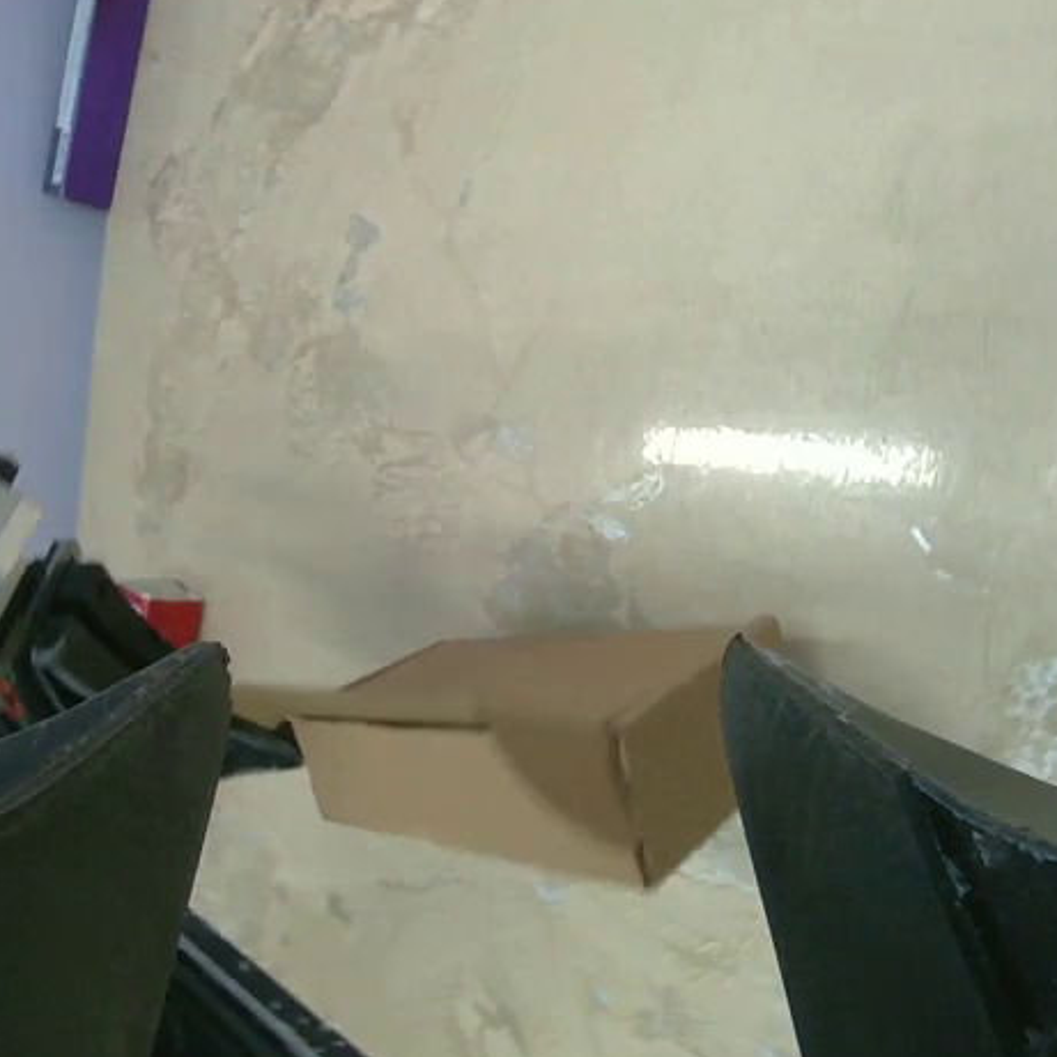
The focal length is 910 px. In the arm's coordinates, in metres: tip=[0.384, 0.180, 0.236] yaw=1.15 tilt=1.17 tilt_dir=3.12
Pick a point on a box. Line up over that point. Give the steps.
Box: at (564, 754)
Going straight down, the gripper lands at: (907, 668)
Gap right in the image ≈ -0.062 m
Gap up in the image ≈ -0.025 m
Image right, in the arm's axes = (cos(yaw), sin(yaw)) = (cos(1.15), sin(1.15)) = (0.408, 0.913)
Image up, in the arm's axes = (-sin(yaw), cos(yaw)) = (-0.913, 0.408)
Move = gap right * image right + gap up * image up = -0.062 * (0.408, 0.913) + (-0.025) * (-0.913, 0.408) = (-0.002, -0.067) m
New position = tip + move = (0.384, 0.180) + (-0.002, -0.067) = (0.382, 0.113) m
Length of the move = sqrt((-0.002)^2 + (-0.067)^2) = 0.067 m
Lined up before moving (within 0.02 m)? 0.067 >= 0.02, so no
